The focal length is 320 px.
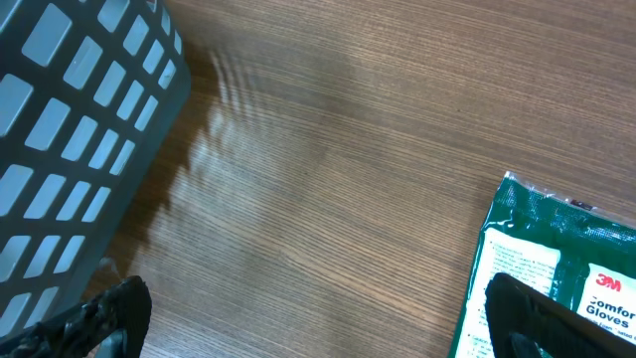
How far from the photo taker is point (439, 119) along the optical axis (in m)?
0.28

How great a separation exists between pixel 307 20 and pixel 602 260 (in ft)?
1.01

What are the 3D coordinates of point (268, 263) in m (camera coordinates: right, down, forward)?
(-0.040, 0.066, 0.257)

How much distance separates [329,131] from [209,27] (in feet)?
0.53

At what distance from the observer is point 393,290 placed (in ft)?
0.81

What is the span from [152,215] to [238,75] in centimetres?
14.6

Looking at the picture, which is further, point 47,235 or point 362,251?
point 362,251

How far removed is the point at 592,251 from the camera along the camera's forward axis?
0.23 m

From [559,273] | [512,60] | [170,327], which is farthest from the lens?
[512,60]

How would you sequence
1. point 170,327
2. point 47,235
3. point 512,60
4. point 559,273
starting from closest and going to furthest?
point 47,235 < point 559,273 < point 170,327 < point 512,60

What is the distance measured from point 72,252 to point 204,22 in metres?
0.23

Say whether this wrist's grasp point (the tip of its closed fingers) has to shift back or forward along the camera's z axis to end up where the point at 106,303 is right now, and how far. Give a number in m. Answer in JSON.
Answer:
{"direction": "back", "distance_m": 0.018}

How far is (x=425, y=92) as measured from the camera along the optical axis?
0.925 ft

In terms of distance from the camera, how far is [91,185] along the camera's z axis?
209mm

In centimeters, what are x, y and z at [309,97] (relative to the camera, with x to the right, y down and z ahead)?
(-0.9, -7.3, 28.8)

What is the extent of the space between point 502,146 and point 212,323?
0.27 meters

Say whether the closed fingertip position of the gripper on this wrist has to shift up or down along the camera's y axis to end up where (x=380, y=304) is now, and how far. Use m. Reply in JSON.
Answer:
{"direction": "down", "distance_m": 0.061}

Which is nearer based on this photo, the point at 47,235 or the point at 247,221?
the point at 47,235

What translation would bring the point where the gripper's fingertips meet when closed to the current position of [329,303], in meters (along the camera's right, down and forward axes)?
(0.009, 0.061, 0.151)

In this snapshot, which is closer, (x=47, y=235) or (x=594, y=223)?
(x=47, y=235)

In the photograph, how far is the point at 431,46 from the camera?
0.959 ft

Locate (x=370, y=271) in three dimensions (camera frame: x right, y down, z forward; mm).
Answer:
(39, 71, 250)

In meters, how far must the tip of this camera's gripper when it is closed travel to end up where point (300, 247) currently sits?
0.16

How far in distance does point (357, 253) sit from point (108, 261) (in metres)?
0.20

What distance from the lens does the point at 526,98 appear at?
0.28 meters

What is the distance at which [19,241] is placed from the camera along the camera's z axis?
171 mm

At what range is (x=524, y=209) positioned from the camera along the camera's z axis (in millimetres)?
243
